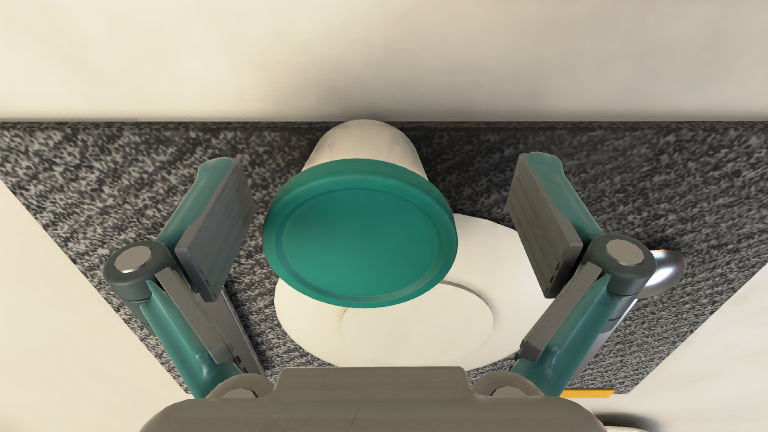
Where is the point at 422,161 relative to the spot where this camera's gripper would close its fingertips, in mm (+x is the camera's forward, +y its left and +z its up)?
(36, -20, 13)

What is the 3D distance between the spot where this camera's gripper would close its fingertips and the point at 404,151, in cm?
1.6

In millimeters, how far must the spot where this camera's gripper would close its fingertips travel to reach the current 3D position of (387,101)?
45

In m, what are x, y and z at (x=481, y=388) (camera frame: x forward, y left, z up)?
(0.067, -0.018, -0.032)

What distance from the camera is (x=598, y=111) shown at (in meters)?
0.16

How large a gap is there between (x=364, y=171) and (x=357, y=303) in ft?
0.22

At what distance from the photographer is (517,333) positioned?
257 mm

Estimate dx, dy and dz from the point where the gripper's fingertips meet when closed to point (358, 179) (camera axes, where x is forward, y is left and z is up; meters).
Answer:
(-0.026, 0.006, -0.002)

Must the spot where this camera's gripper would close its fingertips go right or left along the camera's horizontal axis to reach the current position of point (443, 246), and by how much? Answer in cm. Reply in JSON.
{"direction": "right", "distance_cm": 2.3}

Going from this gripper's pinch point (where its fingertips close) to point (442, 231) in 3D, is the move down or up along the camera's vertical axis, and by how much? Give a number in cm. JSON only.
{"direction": "down", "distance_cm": 1.8}

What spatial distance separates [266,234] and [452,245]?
65 mm

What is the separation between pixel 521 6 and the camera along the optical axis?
136mm

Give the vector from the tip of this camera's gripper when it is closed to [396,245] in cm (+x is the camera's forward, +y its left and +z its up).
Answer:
(-0.4, -0.6, -2.3)

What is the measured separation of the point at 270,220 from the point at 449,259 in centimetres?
6.5

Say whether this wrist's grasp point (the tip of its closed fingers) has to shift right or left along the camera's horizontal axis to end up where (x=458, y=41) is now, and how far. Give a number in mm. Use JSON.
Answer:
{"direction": "right", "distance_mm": 31}

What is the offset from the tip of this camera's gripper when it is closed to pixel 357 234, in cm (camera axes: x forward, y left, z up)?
(-0.8, 0.8, -1.9)

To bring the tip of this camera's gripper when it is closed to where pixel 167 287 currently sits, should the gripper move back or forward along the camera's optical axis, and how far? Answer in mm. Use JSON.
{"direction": "back", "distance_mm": 49}

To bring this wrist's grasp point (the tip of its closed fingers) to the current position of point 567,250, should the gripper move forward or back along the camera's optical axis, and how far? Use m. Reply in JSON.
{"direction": "back", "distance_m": 0.040}

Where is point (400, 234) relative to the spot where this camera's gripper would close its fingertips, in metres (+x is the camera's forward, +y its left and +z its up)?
(-0.008, -0.007, -0.019)

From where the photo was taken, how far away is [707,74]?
152 millimetres
